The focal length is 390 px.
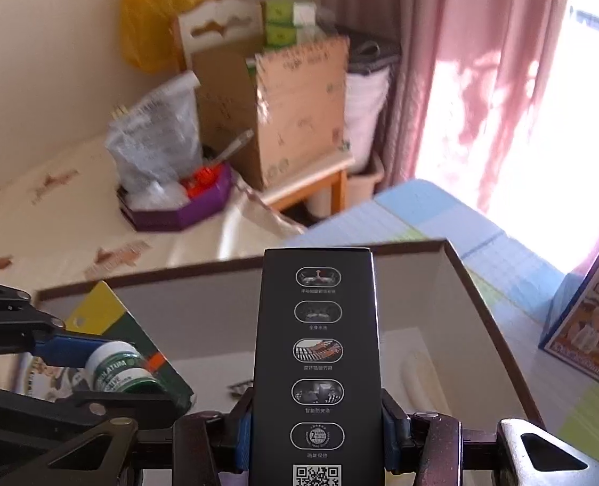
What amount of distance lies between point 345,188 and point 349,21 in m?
0.808

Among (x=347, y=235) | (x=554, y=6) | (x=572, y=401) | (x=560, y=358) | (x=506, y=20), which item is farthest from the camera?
(x=506, y=20)

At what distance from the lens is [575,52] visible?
0.975 m

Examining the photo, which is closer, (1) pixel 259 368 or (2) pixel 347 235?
(1) pixel 259 368

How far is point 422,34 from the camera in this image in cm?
121.7

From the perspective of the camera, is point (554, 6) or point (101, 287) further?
point (554, 6)

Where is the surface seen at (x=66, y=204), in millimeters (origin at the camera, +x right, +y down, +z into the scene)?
(-713, -141, 1078)

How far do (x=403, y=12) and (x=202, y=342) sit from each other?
1372 mm

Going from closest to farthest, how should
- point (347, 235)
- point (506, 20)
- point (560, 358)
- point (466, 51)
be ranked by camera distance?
point (560, 358), point (347, 235), point (506, 20), point (466, 51)

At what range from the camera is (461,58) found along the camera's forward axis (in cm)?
121.4

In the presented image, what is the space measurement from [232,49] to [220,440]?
114.4 cm

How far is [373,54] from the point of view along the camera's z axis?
1234 mm

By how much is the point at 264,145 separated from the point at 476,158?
815 millimetres

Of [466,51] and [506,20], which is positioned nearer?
[506,20]

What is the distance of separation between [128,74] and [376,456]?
1631 mm

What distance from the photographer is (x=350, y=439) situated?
10.2 centimetres

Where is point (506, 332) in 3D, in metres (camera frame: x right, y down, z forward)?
(0.219, 0.089, 0.375)

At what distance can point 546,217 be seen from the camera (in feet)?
4.303

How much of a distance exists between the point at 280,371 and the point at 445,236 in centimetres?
42.1

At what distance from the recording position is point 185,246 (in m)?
0.905

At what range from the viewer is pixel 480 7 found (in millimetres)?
1066

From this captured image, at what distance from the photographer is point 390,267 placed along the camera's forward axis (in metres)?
0.315

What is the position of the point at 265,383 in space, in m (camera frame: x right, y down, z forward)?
(-0.010, 0.042, 0.113)
